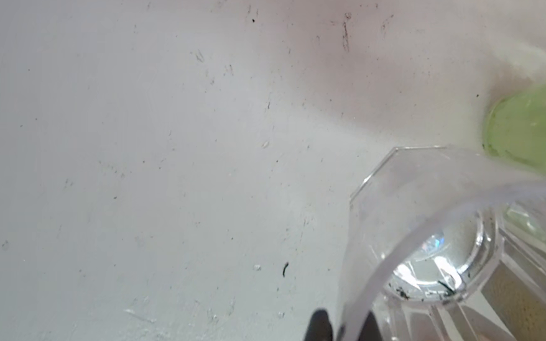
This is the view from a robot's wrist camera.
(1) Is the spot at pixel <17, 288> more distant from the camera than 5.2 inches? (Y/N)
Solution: Y
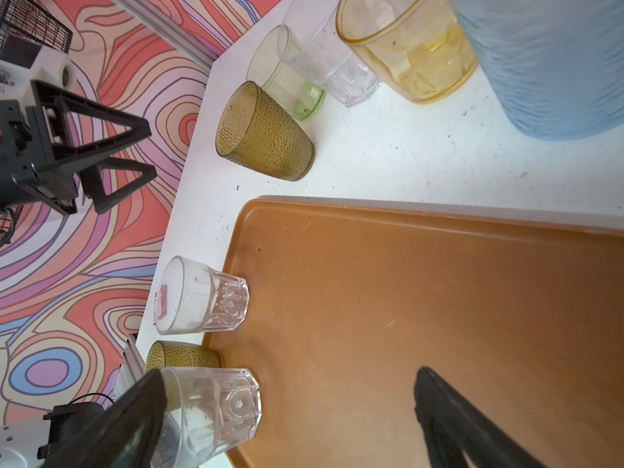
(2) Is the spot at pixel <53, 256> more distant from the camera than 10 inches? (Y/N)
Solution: Y
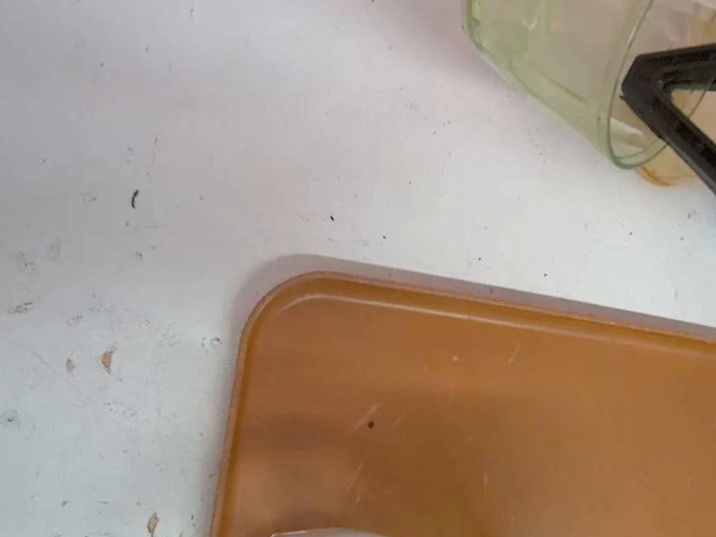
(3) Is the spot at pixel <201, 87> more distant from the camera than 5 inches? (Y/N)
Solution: Y
